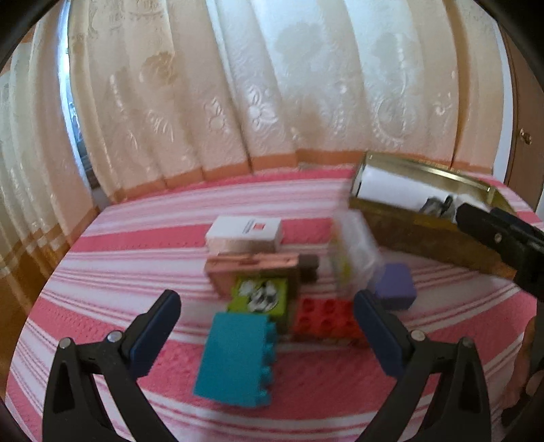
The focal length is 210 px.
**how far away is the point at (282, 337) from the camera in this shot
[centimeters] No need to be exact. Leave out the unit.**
15

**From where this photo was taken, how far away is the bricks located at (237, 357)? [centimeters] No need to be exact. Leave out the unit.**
11

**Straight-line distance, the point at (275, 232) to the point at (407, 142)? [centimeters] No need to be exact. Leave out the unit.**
38

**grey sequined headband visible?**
No

